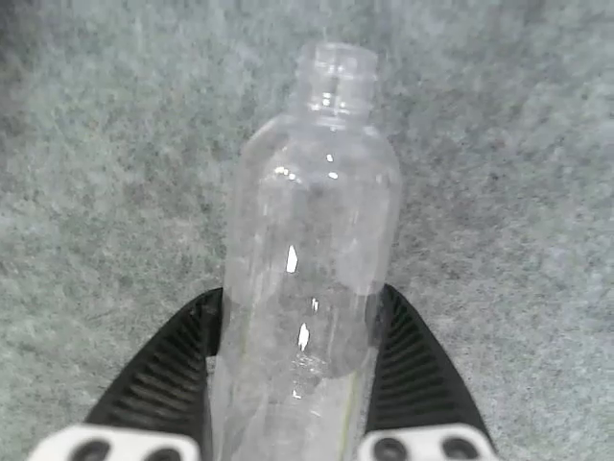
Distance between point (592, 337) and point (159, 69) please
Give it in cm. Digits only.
20.3
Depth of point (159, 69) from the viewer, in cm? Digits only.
14.0
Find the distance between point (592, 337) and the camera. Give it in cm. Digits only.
18.9
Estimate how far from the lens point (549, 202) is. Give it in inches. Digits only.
6.7
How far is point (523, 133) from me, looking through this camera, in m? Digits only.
0.161
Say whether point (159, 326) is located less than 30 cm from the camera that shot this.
yep
